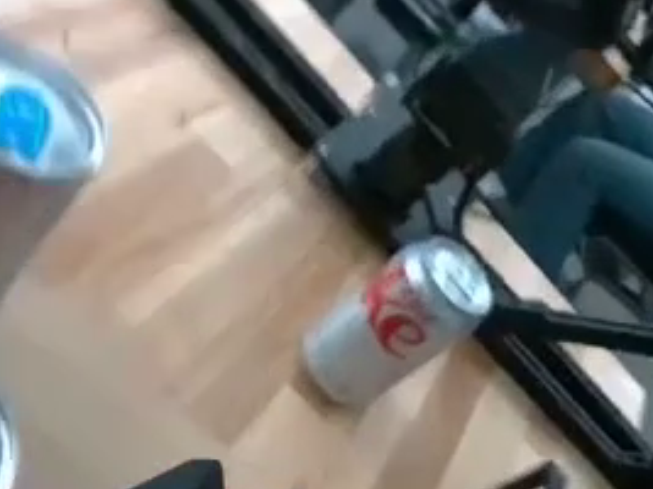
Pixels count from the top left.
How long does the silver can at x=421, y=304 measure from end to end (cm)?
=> About 13.2 cm.
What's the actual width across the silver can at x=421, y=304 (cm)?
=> About 6.1 cm.
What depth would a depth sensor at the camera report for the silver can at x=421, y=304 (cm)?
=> About 47.1 cm.
